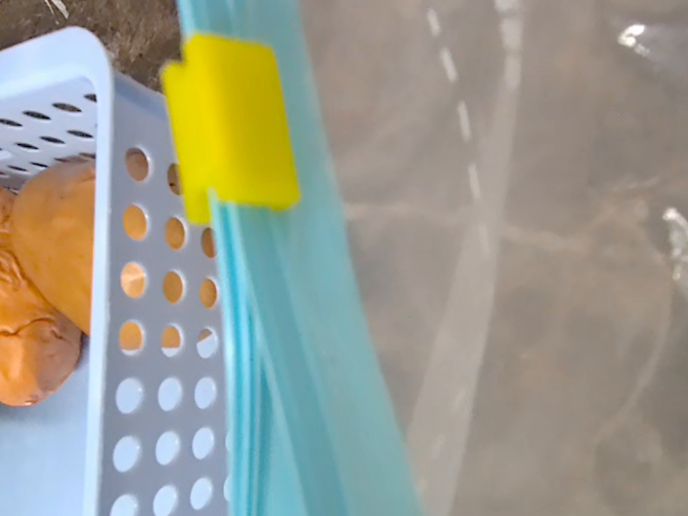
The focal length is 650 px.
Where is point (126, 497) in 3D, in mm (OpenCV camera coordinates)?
(-55, 58, 162)

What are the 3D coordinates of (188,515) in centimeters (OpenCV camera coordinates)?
(-4.4, 6.8, 17.8)

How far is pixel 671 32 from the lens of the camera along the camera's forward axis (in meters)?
0.180

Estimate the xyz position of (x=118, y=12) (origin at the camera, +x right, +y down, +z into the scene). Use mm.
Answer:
(-98, -97, 309)

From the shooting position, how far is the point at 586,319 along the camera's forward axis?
17.9cm

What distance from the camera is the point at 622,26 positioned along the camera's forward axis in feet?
0.614

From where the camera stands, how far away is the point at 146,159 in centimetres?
17.9

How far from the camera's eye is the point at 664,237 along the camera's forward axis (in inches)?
6.78

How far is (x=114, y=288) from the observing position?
6.48 inches

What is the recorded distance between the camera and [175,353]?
177mm

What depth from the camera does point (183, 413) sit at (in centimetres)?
17.8

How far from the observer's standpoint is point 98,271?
0.165m
